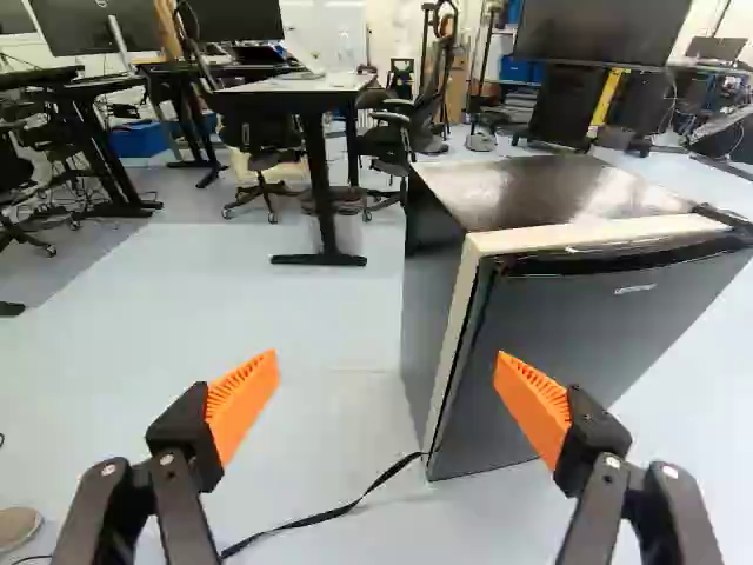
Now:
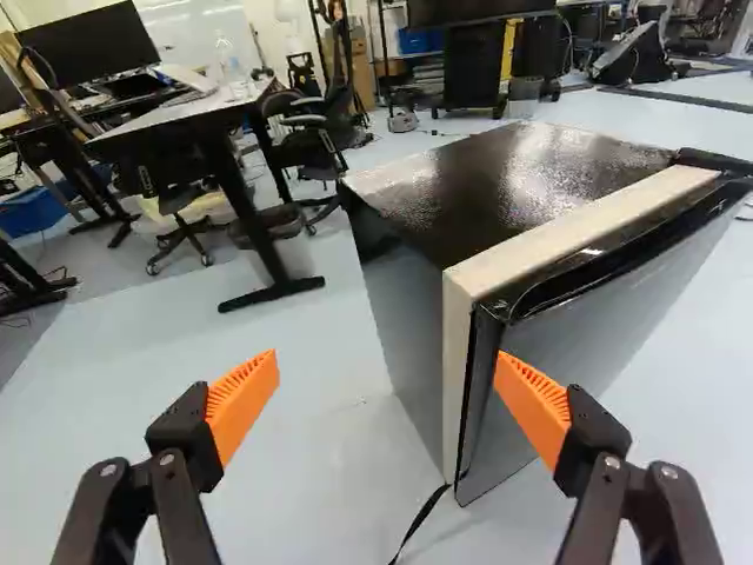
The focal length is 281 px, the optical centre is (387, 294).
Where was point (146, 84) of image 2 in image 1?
[266, 55]
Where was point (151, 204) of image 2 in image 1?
[241, 159]
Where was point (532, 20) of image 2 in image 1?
[638, 73]
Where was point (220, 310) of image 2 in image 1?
[272, 262]
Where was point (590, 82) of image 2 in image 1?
[685, 148]
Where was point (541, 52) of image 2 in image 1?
[640, 106]
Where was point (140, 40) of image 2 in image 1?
[272, 16]
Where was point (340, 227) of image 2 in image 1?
[395, 221]
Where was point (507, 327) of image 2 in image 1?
[498, 276]
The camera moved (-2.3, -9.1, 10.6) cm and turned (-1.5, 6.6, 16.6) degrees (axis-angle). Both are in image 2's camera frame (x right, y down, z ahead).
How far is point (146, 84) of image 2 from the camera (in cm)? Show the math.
In image 1: (266, 55)
Lens distortion: too large to triangulate
Depth ≈ 152.3 cm
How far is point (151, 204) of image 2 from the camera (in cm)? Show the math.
In image 1: (241, 159)
Lens distortion: small
Without the rotation = (241, 159) rotated by (1.5, -6.6, -16.6) degrees = (158, 196)
Disparity in y = 196 − 204 = -8 px, too small to triangulate
Depth ≈ 226.7 cm
